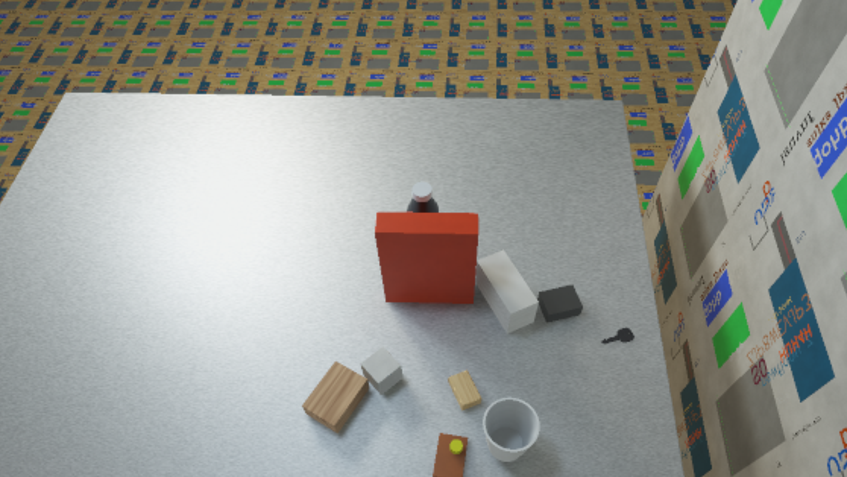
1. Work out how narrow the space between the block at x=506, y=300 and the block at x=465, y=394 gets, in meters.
0.10 m
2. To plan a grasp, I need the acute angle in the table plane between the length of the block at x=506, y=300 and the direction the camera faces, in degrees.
22 deg
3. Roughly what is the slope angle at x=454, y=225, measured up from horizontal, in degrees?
1 deg
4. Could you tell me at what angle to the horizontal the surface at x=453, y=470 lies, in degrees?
1 deg
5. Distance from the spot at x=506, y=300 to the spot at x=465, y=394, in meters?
0.15 m
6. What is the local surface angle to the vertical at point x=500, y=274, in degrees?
90 deg
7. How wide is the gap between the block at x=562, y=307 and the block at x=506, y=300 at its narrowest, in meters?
0.02 m
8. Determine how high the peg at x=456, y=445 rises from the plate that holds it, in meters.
0.01 m
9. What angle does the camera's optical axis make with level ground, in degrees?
52 deg
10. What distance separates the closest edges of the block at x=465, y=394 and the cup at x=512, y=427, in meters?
0.04 m
